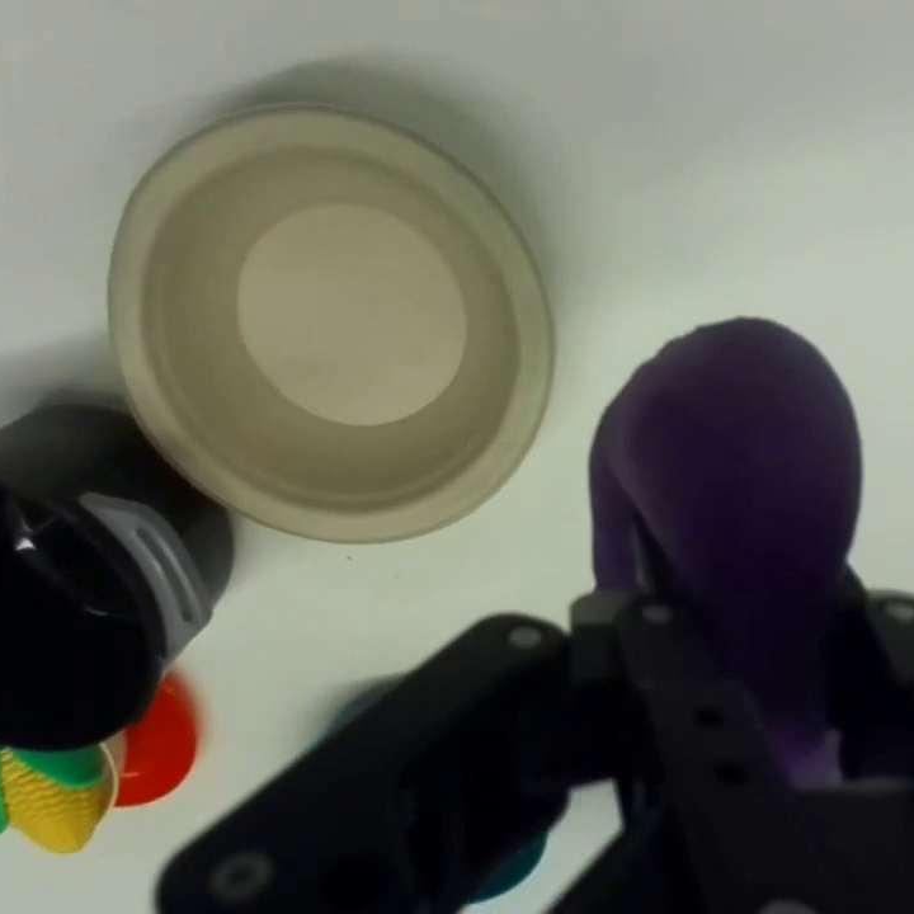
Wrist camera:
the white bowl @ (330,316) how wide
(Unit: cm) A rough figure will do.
about 15 cm
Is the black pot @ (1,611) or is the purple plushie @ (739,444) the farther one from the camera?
the black pot
